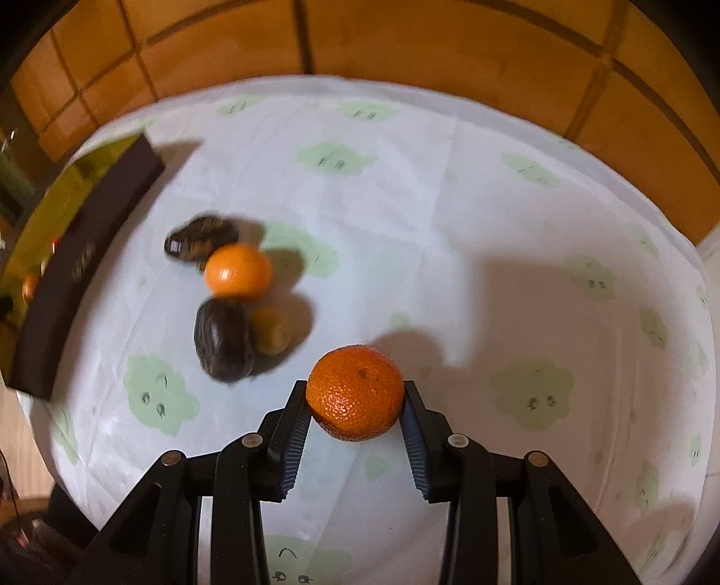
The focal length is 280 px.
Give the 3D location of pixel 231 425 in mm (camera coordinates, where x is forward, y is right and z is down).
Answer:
(130, -67, 61)

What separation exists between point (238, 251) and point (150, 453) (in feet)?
0.454

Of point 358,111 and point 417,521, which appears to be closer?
point 417,521

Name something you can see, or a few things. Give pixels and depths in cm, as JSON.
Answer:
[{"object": "orange tangerine", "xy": [356, 391], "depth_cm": 9.8}, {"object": "greenish-brown fruit", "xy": [272, 333], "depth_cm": 13.2}]

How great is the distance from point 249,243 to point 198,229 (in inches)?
1.51

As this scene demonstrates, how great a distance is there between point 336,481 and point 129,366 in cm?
15.5

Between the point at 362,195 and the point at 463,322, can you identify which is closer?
the point at 463,322

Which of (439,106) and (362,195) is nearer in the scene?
(362,195)

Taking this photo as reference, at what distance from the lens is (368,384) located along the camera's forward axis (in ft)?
0.325

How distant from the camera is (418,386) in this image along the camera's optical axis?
0.139m

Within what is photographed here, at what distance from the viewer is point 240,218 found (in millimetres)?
182

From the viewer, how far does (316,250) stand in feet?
0.560

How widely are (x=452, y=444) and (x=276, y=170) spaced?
224 millimetres

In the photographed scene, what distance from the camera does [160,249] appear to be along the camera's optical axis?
0.174 m

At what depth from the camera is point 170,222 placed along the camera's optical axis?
0.184 m

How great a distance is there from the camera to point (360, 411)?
0.315 feet

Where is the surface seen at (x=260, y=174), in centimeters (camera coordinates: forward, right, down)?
(19.9, -7.9, -11.5)

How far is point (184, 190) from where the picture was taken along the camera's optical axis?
19.8 centimetres
